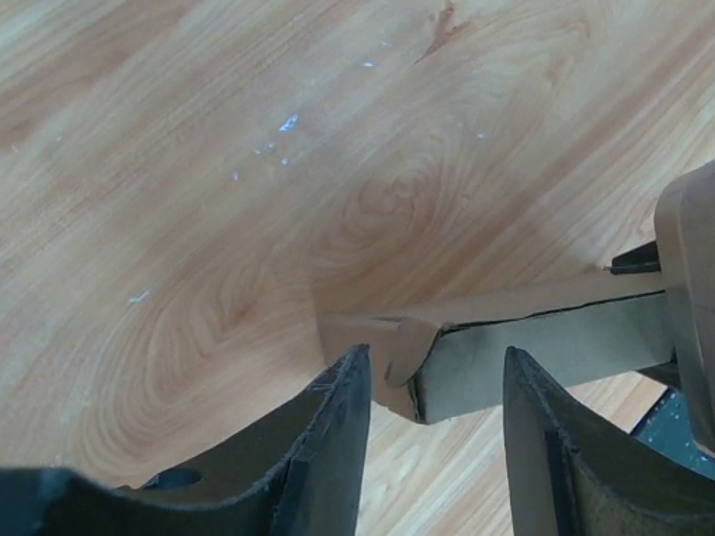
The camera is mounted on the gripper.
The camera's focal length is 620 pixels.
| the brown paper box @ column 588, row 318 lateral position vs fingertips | 1.7 inches to the right |
